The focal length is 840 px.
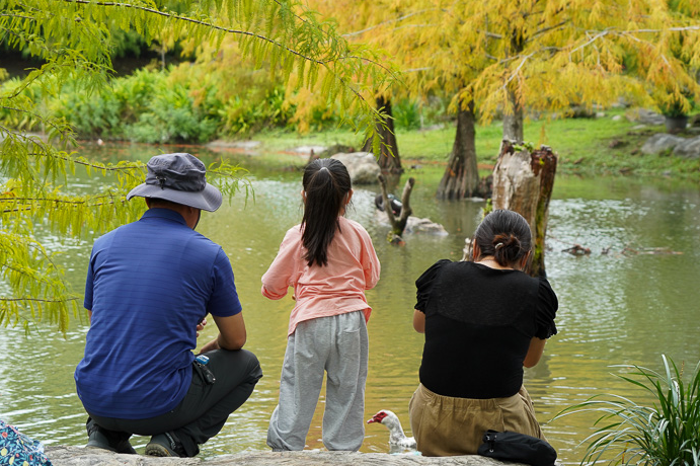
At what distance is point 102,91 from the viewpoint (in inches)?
169

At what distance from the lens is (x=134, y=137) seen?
29.6 metres

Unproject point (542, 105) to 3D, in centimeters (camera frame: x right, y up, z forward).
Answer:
(300, 199, 1309)

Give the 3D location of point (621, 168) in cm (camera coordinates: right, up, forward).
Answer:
(722, 172, 2239)

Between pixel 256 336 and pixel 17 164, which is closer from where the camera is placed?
pixel 17 164

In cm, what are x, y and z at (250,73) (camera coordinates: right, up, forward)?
(-251, 404, 2104)

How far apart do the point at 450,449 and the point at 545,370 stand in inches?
130

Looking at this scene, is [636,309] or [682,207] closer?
[636,309]

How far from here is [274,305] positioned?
27.3 feet

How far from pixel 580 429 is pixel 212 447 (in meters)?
2.26

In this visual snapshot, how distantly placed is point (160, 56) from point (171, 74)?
25.4 meters

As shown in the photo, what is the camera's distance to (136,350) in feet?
10.4

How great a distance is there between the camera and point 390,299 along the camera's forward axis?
8.56m

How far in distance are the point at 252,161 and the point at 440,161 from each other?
5410 mm

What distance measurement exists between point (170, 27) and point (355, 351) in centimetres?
171

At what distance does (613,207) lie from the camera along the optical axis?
1568 cm

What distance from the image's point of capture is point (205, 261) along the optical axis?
10.7 feet

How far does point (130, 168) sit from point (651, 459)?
284cm

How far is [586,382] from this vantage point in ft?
20.1

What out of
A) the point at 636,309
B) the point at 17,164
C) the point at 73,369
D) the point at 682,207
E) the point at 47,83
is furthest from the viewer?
the point at 682,207

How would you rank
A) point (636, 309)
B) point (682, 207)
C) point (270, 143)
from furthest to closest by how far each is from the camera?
point (270, 143), point (682, 207), point (636, 309)

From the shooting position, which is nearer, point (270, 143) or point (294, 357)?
point (294, 357)

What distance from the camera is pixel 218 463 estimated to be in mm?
3112
